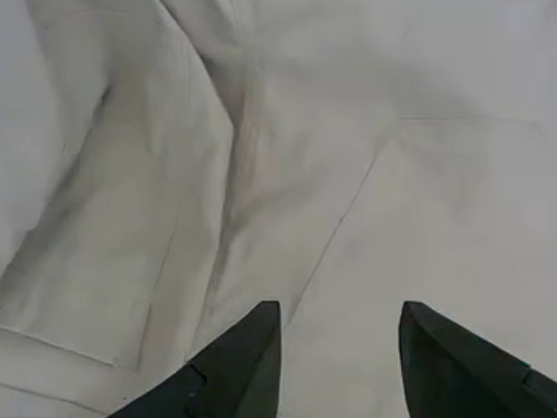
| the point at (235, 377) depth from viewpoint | 7 cm |
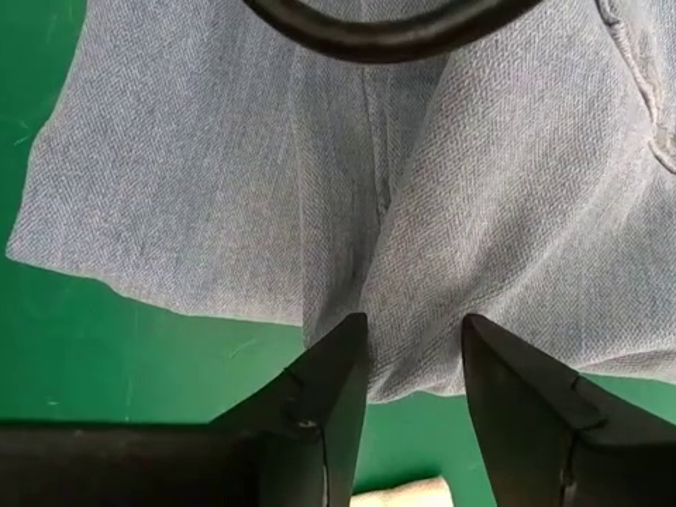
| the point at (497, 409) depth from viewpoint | 8 cm |
